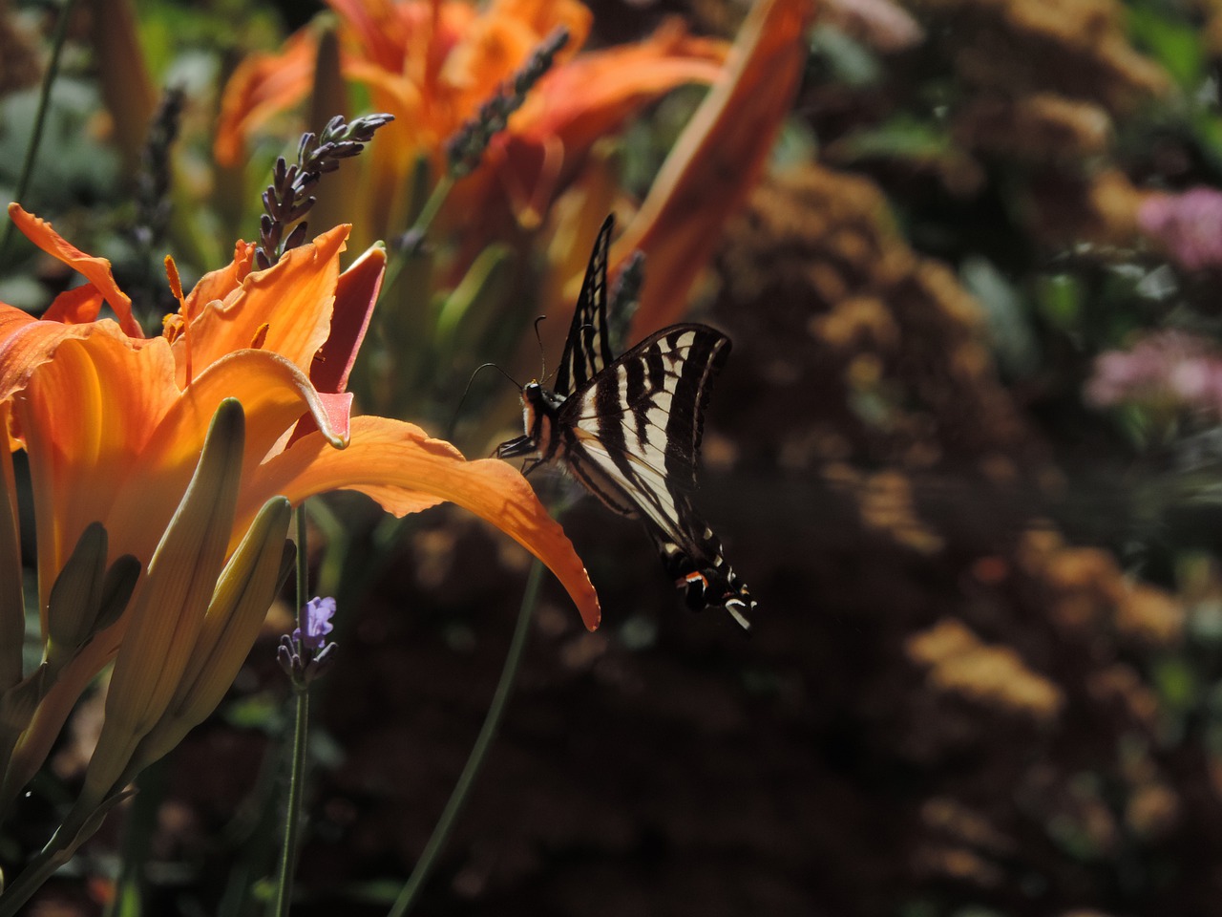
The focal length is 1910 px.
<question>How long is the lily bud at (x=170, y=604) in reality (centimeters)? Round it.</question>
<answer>About 6 cm.</answer>
